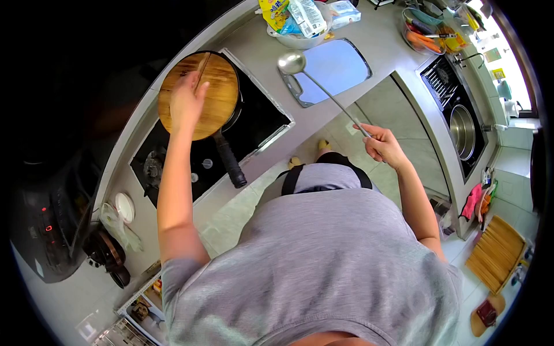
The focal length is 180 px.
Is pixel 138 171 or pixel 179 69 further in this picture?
pixel 138 171

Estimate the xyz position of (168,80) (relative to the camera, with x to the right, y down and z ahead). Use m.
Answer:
(-0.378, -0.326, 0.489)

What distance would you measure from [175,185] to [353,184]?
36.6 centimetres

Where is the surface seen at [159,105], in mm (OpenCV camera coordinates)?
(-406, -236, 502)

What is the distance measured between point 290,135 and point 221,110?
25.6 cm

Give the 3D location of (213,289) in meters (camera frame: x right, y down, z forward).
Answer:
(-0.075, 0.148, 0.177)

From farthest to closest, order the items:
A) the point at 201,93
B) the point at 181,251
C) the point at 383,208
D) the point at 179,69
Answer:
the point at 179,69
the point at 201,93
the point at 181,251
the point at 383,208

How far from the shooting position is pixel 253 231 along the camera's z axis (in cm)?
23.8

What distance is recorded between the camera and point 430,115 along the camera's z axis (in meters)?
0.52

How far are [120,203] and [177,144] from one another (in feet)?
3.01

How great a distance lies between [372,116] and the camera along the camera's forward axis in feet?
3.51

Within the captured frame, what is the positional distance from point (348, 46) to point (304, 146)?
3.056 ft

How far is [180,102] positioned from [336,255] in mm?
383

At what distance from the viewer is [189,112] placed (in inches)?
12.63

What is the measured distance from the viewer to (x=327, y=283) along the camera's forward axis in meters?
0.15

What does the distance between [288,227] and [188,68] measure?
1.890 feet

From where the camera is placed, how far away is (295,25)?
48.5 cm

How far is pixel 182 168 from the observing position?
330 mm

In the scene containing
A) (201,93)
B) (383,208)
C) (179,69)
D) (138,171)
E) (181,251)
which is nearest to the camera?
(383,208)

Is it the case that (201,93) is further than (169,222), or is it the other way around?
(201,93)

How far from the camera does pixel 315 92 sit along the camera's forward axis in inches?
23.56

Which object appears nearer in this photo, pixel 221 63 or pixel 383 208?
pixel 383 208

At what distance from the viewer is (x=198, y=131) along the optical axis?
52.7 cm
